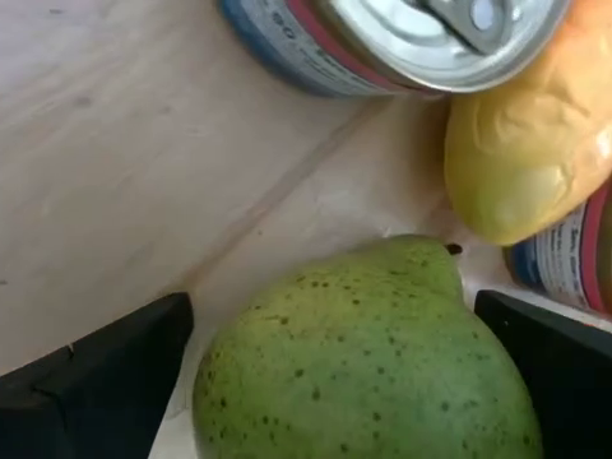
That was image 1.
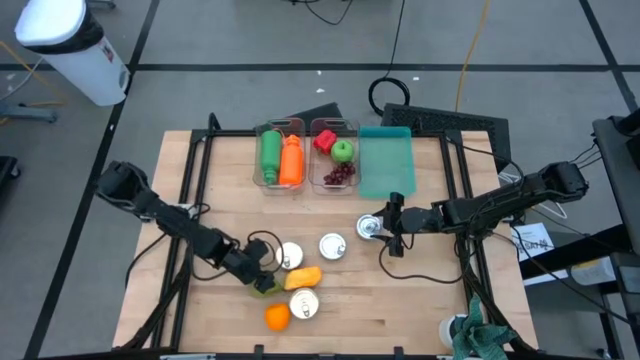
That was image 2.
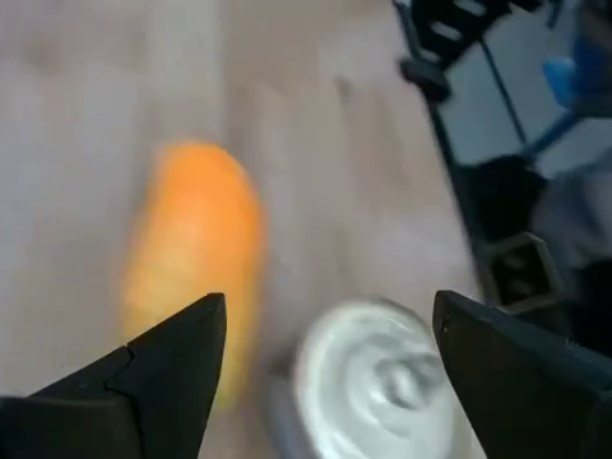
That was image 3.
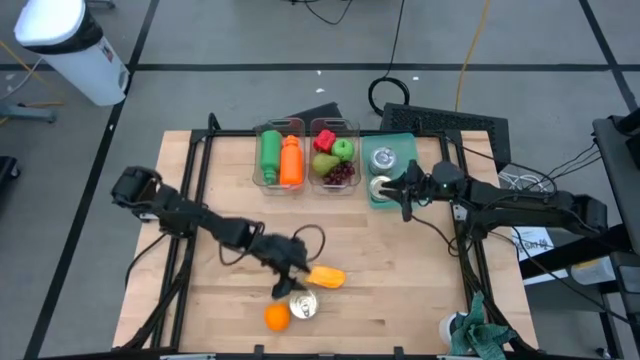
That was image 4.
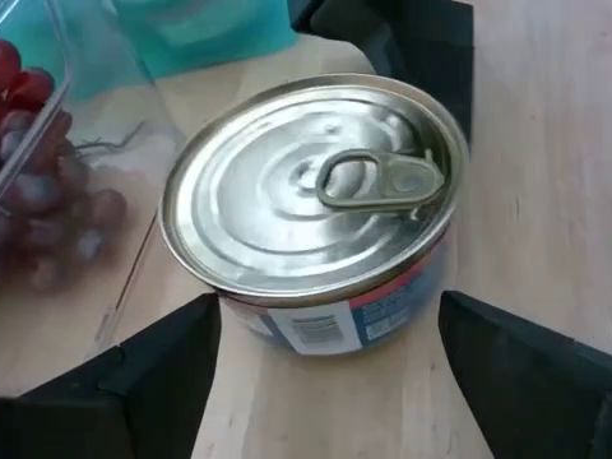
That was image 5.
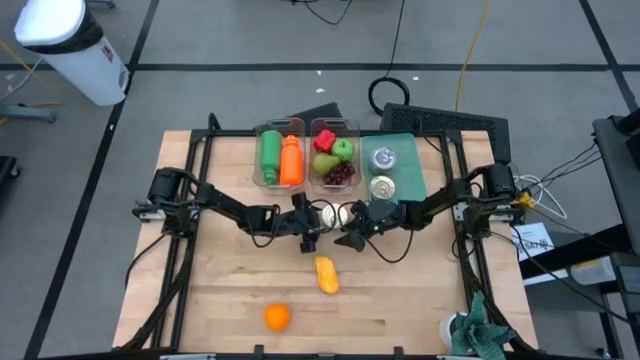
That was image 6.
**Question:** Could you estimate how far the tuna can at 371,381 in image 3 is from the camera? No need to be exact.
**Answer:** around 172 mm

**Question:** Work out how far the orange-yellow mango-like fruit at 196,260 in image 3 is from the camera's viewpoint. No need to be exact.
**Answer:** around 156 mm

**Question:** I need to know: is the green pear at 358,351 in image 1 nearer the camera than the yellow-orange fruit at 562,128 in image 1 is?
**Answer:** yes

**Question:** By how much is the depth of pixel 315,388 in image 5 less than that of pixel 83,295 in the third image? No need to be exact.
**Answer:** 43 mm

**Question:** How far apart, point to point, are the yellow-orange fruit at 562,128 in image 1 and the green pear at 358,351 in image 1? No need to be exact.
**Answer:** around 81 mm

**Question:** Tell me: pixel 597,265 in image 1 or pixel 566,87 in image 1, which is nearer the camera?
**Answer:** pixel 566,87 in image 1

